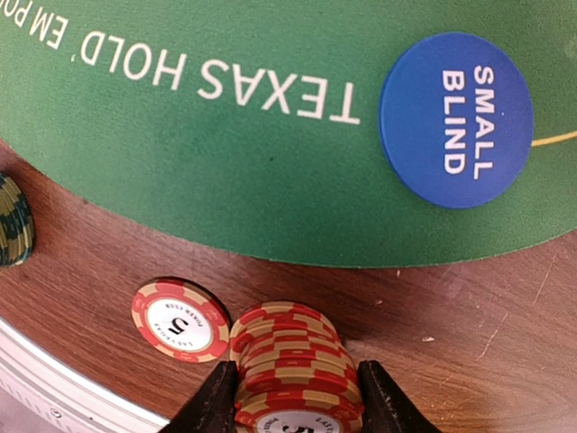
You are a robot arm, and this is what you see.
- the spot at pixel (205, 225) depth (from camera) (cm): 9
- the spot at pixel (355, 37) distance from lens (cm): 7
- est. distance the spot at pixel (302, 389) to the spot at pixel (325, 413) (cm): 1
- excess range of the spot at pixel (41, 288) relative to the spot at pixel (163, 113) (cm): 3
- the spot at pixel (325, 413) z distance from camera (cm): 7
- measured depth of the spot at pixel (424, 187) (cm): 8
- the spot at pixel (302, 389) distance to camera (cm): 7
